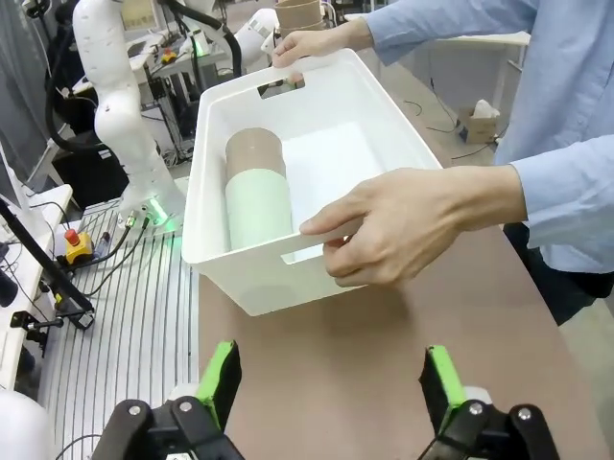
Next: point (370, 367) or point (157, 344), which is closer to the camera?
point (370, 367)
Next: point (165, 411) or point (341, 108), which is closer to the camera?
point (165, 411)
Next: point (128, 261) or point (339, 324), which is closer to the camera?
point (339, 324)
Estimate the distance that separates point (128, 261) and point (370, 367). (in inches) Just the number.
27.7
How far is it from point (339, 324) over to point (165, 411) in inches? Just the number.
18.3
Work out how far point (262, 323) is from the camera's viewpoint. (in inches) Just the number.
21.9
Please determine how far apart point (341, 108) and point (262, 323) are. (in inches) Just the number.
16.2
